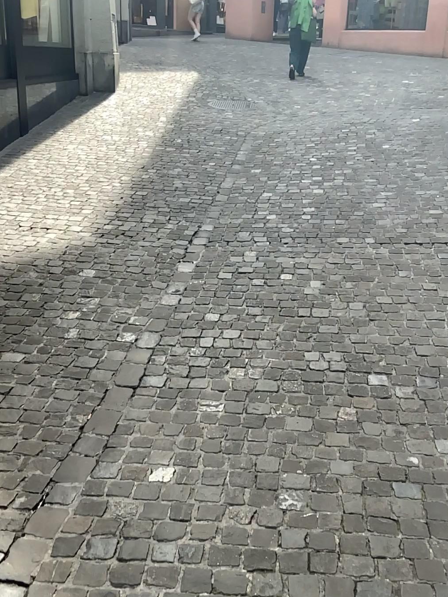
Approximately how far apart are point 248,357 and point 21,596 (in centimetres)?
170

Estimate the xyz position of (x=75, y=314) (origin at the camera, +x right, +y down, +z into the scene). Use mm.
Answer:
(-806, 86, 3867)

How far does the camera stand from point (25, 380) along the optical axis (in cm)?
321

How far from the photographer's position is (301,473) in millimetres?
2580

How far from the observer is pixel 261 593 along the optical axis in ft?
6.63

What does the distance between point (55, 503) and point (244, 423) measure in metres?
0.85

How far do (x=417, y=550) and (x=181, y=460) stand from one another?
92 cm

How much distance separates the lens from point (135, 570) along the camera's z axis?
6.96ft

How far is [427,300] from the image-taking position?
397cm

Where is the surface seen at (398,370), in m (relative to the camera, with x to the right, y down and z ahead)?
(0.82, 0.34, 3.30)

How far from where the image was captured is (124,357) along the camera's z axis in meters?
3.45

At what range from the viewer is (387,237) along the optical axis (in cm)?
493

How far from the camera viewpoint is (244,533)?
2.27 metres

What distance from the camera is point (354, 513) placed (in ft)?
7.74

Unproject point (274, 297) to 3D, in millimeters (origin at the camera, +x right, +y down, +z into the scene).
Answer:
(294, -5, 4091)
